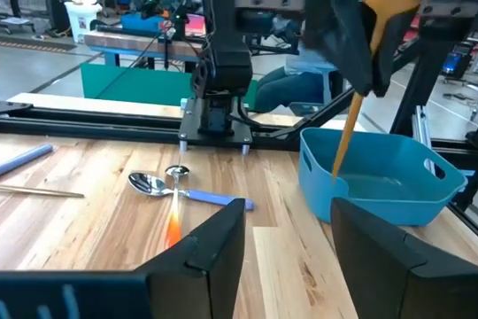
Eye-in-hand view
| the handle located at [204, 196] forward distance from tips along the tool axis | 24 cm. |
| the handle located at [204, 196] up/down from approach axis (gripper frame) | Down 12 cm. |
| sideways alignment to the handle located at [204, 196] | Left 9 cm. |
